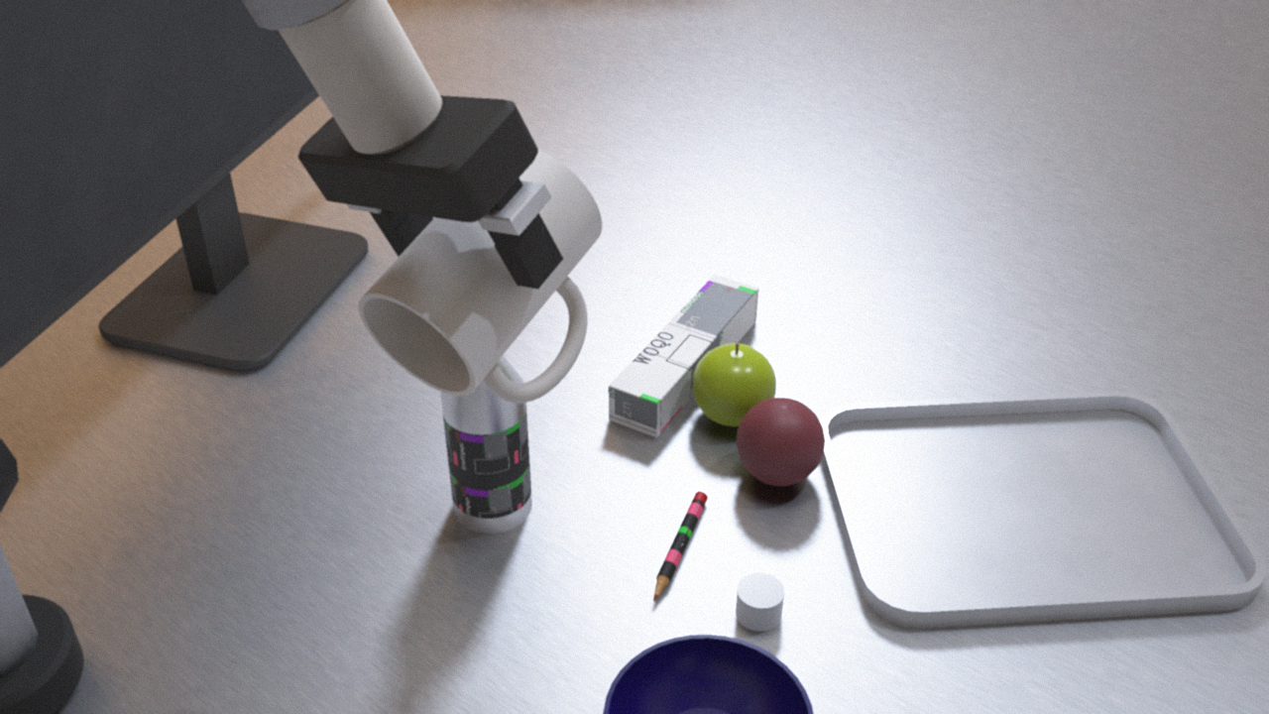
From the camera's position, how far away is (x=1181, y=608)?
0.861m

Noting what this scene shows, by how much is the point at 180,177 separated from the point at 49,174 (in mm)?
155

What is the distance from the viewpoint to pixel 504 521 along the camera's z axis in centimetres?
91.7

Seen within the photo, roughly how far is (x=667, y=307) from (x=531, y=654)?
410 millimetres

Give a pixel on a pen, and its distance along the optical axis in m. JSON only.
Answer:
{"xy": [680, 542], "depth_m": 0.901}

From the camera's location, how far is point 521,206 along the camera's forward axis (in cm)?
55.2

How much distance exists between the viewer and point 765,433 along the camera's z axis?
0.925m

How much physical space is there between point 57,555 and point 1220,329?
3.202ft

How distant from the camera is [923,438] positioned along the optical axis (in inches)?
39.51

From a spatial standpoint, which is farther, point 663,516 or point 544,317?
point 544,317

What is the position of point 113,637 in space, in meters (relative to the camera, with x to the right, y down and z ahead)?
(-0.347, 0.187, 0.843)

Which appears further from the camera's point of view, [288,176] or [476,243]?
[288,176]

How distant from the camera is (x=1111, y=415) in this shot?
1.028 metres

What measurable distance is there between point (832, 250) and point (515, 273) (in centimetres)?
69.5

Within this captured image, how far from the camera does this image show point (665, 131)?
1428 millimetres

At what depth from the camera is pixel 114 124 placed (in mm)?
953

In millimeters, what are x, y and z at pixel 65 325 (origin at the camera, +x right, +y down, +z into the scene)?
(-505, -28, 1124)

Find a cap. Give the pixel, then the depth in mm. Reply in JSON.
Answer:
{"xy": [759, 601], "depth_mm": 840}

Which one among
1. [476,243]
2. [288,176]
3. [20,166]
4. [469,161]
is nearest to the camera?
[469,161]
